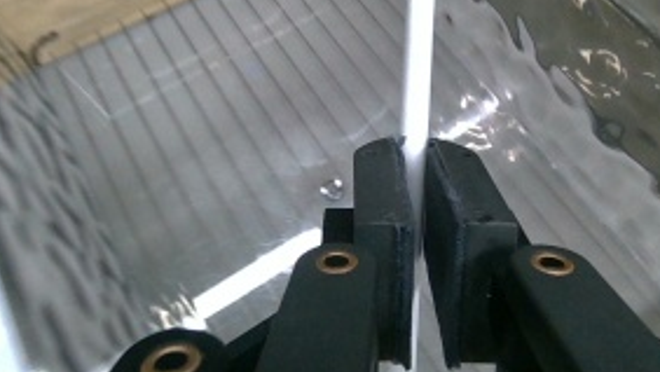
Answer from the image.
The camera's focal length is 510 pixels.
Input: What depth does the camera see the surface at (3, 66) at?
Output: 17.7cm
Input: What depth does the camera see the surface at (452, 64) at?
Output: 20.2cm
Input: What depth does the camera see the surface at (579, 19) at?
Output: 13.7cm
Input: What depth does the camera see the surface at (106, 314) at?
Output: 14.9cm
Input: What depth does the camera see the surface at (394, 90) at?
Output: 20.0cm
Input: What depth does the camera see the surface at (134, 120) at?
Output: 20.3cm
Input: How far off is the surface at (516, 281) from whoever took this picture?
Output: 6.8cm
